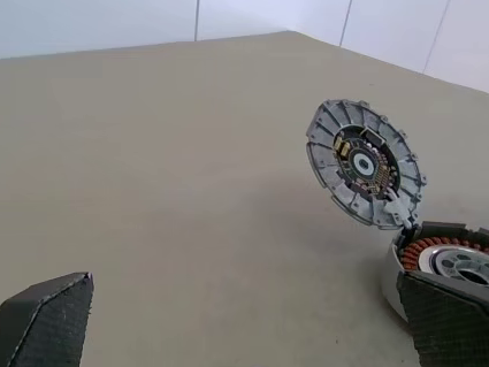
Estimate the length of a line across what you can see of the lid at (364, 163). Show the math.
Physical size ≈ 8.7 cm
Edges: (312, 121), (418, 207)
Size in pixels = √((418 - 312)² + (207 - 121)²) = 136 px
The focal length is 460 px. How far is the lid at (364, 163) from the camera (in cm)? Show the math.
Depth = focal length × physical size / size in pixels = 460 × 8.7 / 136 = 29.4 cm
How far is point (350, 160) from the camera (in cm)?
28.0
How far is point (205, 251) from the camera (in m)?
0.285
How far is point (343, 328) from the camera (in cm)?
23.9
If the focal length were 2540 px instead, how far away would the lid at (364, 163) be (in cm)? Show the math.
Depth = focal length × physical size / size in pixels = 2540 × 8.7 / 136 = 162.5 cm
